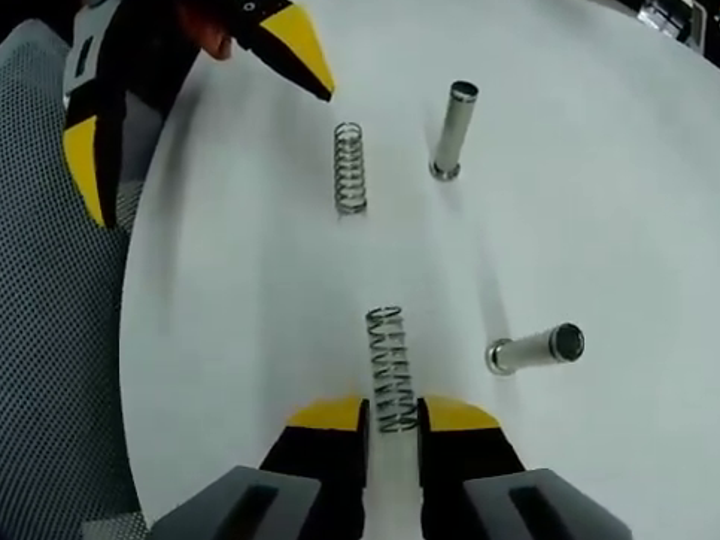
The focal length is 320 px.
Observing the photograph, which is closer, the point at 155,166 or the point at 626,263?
the point at 626,263

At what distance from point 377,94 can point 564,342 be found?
0.608 feet

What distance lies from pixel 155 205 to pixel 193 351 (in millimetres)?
102

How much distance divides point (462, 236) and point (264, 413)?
12.6cm

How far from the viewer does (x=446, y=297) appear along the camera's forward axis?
0.458ft

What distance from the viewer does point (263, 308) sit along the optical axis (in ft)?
0.474

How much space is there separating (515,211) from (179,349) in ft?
0.624

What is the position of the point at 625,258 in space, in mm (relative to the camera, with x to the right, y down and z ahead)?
(155, -6, 138)

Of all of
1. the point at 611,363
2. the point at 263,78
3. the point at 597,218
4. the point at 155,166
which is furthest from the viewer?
the point at 263,78

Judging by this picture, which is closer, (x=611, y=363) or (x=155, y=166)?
(x=611, y=363)

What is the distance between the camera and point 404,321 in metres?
0.137

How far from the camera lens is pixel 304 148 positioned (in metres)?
0.175

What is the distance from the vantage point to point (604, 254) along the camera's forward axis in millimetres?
140

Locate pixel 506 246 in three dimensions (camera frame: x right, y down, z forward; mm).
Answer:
(73, -11, 146)

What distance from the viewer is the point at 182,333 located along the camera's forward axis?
0.469ft

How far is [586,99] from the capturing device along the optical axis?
18.4 centimetres

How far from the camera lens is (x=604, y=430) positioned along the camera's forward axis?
108 millimetres

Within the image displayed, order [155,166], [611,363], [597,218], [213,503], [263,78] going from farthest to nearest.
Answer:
[263,78] → [155,166] → [597,218] → [611,363] → [213,503]

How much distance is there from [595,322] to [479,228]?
81 millimetres

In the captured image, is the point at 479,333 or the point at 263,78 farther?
the point at 263,78

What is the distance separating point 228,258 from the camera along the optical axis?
155 mm

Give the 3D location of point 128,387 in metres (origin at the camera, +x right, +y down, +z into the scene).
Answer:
(-0.132, 0.066, 0.135)

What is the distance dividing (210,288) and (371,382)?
0.092 m
